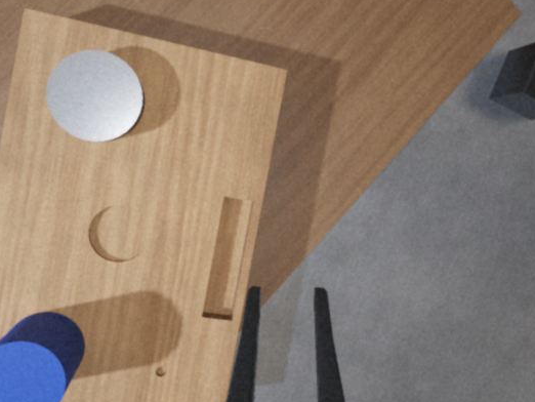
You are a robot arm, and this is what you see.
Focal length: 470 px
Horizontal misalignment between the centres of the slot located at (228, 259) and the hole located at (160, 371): 0.075 m
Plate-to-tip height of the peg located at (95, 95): 0.015 m
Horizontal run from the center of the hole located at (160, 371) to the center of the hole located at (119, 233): 0.084 m
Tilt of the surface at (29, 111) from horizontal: 0°
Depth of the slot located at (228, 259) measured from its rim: 0.010 m
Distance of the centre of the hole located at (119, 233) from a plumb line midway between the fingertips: 0.068 m
